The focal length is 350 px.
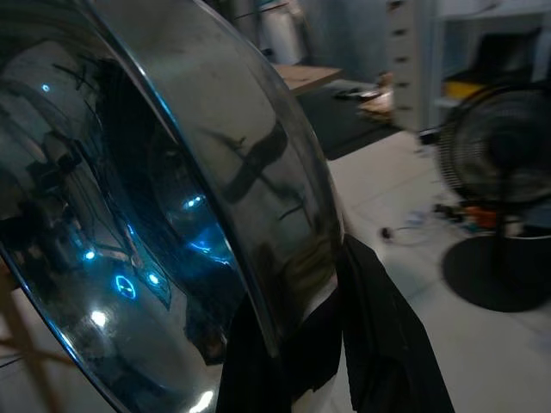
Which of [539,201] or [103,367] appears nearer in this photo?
[103,367]

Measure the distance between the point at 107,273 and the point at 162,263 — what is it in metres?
0.04

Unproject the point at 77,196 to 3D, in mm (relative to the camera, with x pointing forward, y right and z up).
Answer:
(172, -97, 4)

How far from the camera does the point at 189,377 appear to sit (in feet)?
0.54

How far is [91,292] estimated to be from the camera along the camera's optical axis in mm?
184

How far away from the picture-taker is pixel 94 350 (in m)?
0.17

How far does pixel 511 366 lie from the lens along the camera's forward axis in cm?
83.5

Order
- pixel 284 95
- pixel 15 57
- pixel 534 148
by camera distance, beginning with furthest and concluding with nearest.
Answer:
pixel 534 148
pixel 15 57
pixel 284 95

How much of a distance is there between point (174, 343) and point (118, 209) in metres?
0.07

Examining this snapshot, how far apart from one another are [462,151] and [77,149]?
0.95m

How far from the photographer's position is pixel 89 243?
182 mm

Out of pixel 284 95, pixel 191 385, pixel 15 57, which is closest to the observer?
pixel 284 95

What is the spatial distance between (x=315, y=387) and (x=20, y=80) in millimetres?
146

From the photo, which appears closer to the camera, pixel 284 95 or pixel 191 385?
pixel 284 95

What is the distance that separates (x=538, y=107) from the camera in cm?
79.8

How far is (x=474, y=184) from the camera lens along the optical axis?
913mm

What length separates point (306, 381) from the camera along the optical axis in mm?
74

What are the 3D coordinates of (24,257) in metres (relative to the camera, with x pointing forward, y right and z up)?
(0.181, -0.131, -0.028)

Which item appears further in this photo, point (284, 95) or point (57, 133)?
point (57, 133)

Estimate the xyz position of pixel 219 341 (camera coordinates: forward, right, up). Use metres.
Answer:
(0.163, -0.026, -0.065)

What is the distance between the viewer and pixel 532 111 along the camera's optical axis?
2.643 ft

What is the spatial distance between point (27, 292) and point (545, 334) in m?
1.11

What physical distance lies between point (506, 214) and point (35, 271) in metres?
1.06
